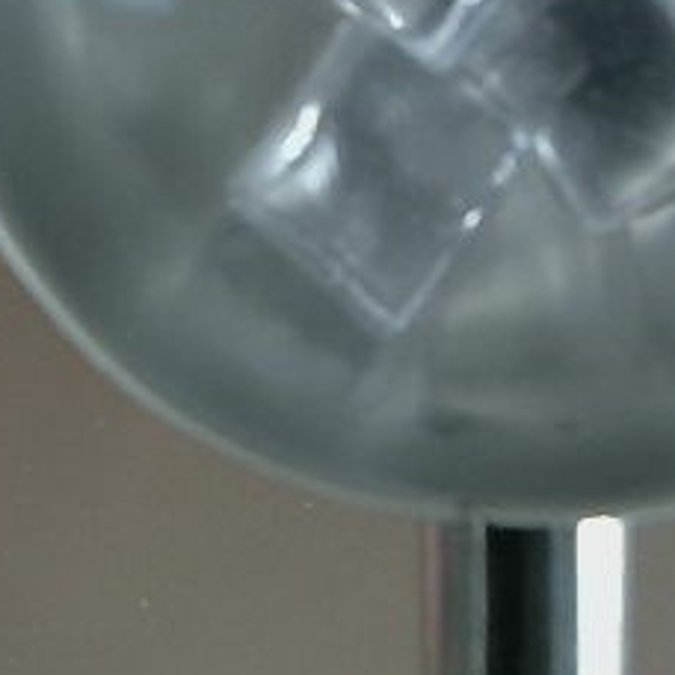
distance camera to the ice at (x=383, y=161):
10.8 centimeters.
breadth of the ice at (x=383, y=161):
1.8 centimeters.
